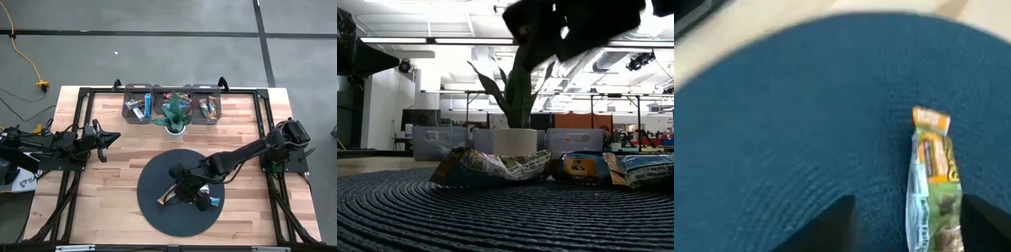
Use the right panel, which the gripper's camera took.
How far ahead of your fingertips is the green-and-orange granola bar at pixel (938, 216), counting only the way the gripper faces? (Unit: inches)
approx. 2.8 inches
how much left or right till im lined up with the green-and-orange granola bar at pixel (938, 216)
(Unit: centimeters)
2.6 centimeters right
